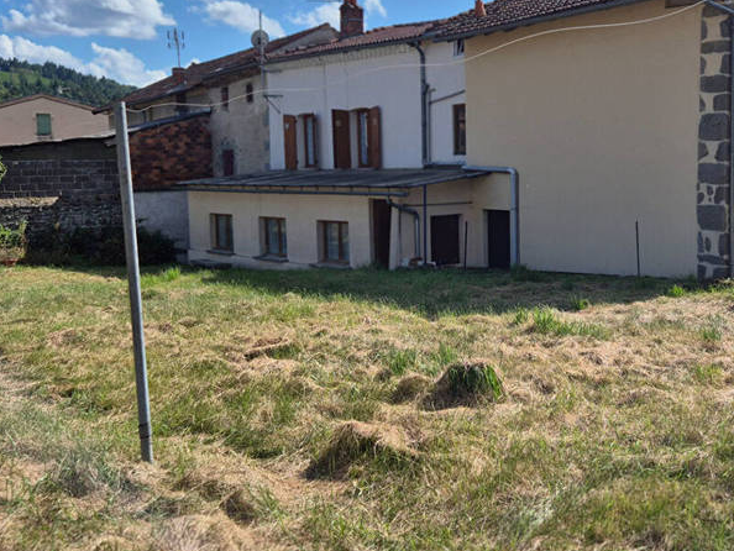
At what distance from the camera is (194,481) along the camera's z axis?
4309 mm

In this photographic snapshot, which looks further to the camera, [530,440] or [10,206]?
[10,206]

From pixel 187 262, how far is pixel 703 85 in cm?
1585

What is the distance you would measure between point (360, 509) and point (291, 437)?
126 centimetres

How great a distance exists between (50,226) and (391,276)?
11153mm

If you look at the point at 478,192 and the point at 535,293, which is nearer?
the point at 535,293

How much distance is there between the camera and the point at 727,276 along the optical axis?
10.9 meters

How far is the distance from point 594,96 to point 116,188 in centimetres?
1553

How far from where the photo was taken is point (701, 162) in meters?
10.9

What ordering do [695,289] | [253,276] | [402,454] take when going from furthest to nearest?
[253,276]
[695,289]
[402,454]

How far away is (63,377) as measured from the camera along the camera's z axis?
22.6ft

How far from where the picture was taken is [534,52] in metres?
13.8

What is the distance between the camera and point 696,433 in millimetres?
4546

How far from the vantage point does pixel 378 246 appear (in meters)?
16.2

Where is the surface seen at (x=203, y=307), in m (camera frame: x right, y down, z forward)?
(-2.03, 0.38, 10.20)

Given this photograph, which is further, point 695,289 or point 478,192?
point 478,192

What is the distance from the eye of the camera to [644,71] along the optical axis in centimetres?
1169

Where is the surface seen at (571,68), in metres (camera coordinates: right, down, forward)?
(3.63, -3.68, 12.99)

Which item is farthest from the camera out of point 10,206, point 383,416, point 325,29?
point 325,29

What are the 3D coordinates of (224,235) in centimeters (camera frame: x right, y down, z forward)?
(-376, -113, 2143)

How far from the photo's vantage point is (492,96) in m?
14.9

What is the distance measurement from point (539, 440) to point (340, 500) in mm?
1294

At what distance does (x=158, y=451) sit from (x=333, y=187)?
11.9 m
